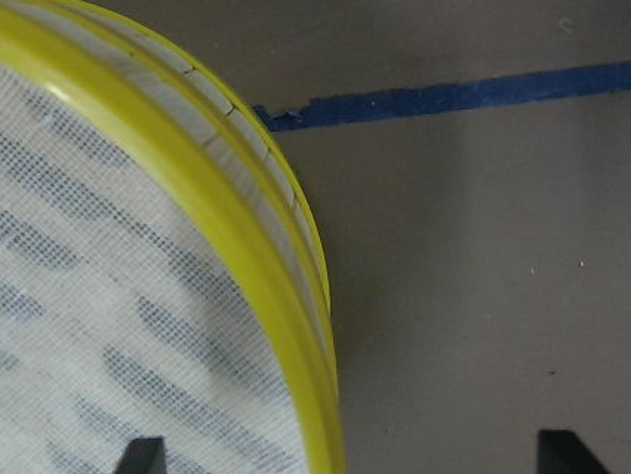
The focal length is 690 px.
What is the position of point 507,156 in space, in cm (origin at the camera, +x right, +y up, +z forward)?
(6.9, 2.9, 24.8)

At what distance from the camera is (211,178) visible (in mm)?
127

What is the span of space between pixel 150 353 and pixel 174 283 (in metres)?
0.02

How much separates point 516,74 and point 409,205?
0.06 m

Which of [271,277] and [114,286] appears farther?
[114,286]

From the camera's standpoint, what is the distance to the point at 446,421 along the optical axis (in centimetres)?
27.5

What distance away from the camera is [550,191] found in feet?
0.82

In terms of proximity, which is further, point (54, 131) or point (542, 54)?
point (542, 54)

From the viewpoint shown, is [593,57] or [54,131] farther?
[593,57]

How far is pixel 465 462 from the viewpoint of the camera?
28.0 centimetres

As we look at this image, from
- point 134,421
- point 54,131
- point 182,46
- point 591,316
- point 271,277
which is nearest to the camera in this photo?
point 271,277

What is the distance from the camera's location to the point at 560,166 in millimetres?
249

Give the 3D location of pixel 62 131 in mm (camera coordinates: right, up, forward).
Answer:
(-58, 24, 157)

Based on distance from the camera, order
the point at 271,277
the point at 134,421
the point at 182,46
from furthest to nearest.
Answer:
the point at 182,46
the point at 134,421
the point at 271,277

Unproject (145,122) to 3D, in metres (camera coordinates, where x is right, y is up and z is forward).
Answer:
(-0.031, 0.021, 0.125)

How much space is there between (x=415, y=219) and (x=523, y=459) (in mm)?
109

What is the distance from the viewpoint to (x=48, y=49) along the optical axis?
0.399ft

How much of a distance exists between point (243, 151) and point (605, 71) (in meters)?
0.14

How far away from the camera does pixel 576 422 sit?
0.906 feet

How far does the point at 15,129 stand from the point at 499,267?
0.575 ft

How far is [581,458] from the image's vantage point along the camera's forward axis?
137mm

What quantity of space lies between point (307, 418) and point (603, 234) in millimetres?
163

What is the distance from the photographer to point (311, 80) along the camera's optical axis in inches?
9.44
